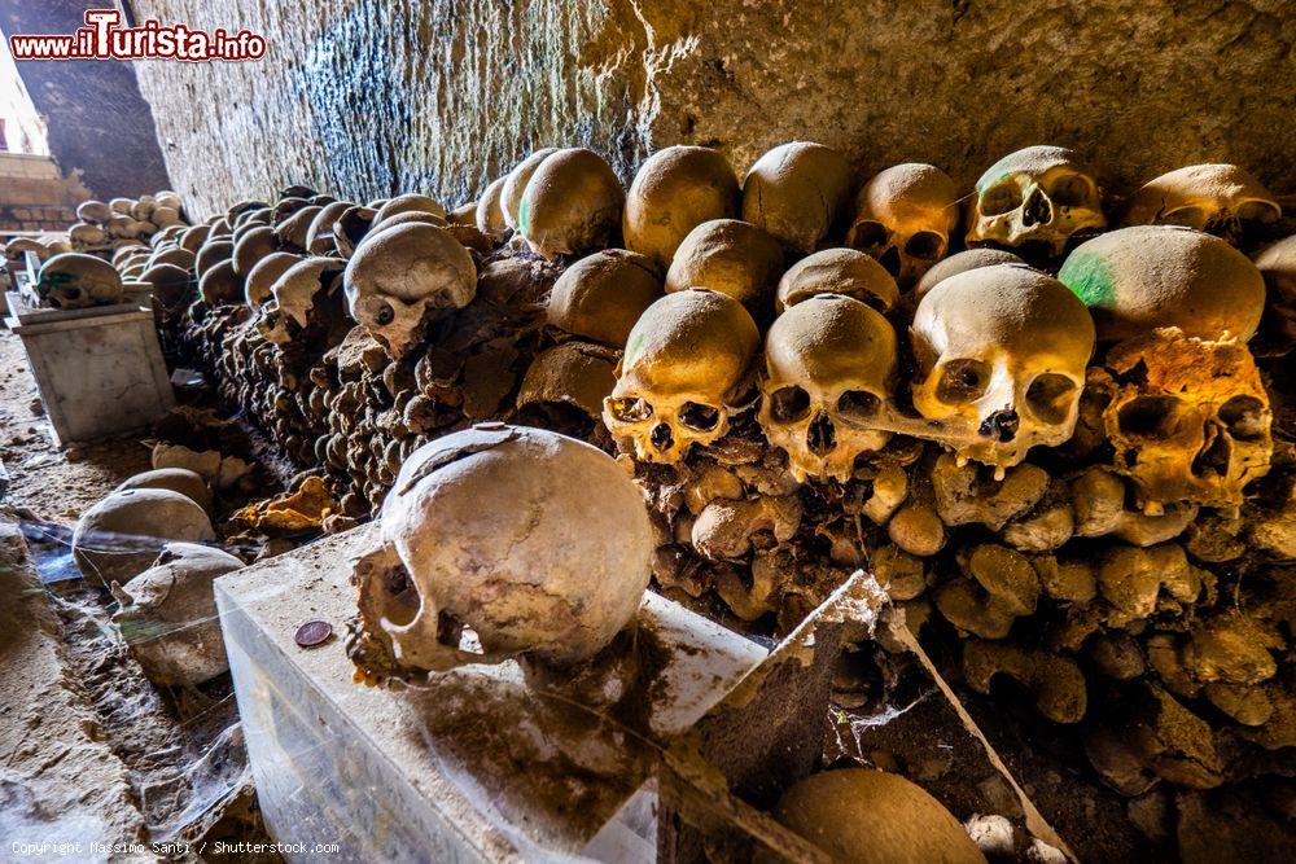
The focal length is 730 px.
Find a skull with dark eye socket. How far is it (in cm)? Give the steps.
Pixel: (1187, 420)
Opposite edges: (1147, 336), (1229, 507)
Apparent size = √((1229 − 1147)² + (507 − 336)²) = 190 px
Real size ≈ 13.2 cm
Depth = focal length × real size / apparent size = 730 × 13.2 / 190 = 50.7 cm
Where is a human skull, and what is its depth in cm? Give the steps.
Pixel: (503, 556)
Opposite edges: (360, 610), (640, 499)
Apparent size = √((640 − 360)² + (610 − 499)²) = 301 px
Real size ≈ 18.5 cm
Depth = focal length × real size / apparent size = 730 × 18.5 / 301 = 44.9 cm
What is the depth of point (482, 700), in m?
0.50
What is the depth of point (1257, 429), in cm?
49.8
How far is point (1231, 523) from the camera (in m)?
0.56
